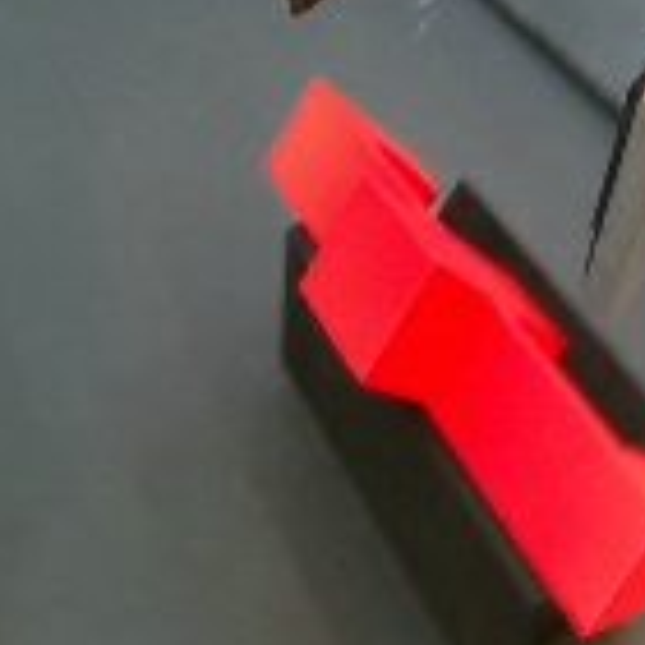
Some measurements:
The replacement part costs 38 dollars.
[request] Which is at a greater distance from the camera, the spot at column 274, row 209 or the fixture located at column 421, row 486?
[reply] the spot at column 274, row 209
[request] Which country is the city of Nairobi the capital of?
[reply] Nairobi is the capital of Kenya.
[request] What's the length of the vector from the spot at column 375, row 2 to the fixture located at column 421, row 486?
[reply] 29.1 centimetres
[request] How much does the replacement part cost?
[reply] The replacement part costs 38 dollars.
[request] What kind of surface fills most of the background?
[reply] A plain, smooth grey surface
[request] I want to know how far the spot at column 375, row 2 is from the camera.
[reply] 43.6 centimetres
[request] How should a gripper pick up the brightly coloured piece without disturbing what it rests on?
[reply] Grip its sides and lift gently
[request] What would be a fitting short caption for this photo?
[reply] Angular red piece on a dark holder
